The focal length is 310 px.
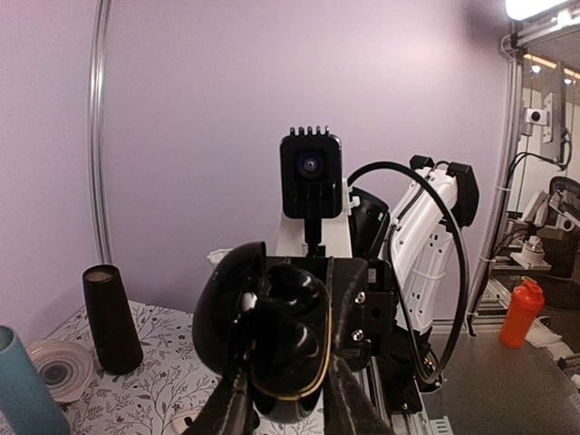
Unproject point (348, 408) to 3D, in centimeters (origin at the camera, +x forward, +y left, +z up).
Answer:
(6.4, -1.5, -4.7)

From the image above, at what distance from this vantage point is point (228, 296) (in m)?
0.085

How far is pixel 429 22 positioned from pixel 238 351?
74.7 cm

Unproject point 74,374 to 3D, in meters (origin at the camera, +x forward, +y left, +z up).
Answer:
(0.456, 0.422, -0.320)

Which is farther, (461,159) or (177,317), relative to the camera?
(177,317)

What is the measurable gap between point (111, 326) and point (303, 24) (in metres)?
0.725

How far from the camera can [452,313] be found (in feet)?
2.428

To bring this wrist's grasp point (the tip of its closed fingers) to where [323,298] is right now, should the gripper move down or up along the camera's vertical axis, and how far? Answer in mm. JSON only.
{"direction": "up", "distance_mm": 24}

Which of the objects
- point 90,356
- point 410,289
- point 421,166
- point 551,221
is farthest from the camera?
point 551,221

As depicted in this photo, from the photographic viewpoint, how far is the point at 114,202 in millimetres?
756

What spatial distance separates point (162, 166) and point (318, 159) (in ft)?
2.085

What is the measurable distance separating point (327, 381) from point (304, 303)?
2.5cm

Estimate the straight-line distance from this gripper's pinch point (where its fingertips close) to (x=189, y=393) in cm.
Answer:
51.9

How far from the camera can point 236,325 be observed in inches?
3.14

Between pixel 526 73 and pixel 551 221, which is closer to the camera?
pixel 526 73

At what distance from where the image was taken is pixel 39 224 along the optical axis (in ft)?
1.777

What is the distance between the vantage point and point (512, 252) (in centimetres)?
115.0

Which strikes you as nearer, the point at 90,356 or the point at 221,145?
the point at 90,356

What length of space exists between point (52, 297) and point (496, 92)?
116.2 cm

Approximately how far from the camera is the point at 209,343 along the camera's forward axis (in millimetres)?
78

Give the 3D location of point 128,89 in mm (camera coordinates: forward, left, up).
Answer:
(671, 403, 315)

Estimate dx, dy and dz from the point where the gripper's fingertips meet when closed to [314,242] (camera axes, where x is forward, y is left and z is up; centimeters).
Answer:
(10.1, -1.7, 3.4)

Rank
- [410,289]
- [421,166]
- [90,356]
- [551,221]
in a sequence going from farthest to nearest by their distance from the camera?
[551,221]
[90,356]
[410,289]
[421,166]

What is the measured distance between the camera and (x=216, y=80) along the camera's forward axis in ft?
2.122

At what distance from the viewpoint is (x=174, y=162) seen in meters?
0.709

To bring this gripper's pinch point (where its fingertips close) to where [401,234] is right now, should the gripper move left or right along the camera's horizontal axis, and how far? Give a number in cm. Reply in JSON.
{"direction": "right", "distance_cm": 13.3}

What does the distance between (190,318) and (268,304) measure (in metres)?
0.718
